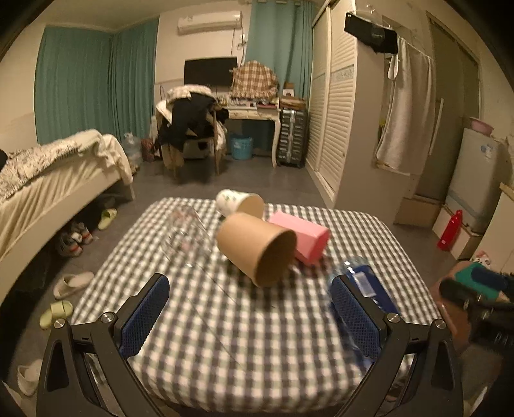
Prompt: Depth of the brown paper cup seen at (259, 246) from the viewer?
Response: about 23.0 cm

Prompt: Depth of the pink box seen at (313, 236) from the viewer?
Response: about 27.7 cm

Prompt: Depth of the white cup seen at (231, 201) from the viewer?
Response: about 36.2 cm

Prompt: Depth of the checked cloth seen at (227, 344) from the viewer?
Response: about 19.2 cm

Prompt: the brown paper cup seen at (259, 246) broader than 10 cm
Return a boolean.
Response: false

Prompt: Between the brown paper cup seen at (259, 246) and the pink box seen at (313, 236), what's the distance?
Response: about 9.4 cm

